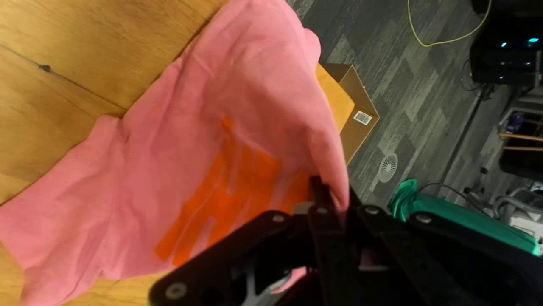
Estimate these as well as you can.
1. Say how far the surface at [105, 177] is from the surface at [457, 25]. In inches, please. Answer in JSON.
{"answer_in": 97.5}
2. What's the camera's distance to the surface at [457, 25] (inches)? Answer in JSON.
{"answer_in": 82.7}
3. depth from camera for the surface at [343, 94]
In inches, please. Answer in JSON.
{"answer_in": 15.5}
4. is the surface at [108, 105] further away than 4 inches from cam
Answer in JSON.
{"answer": true}
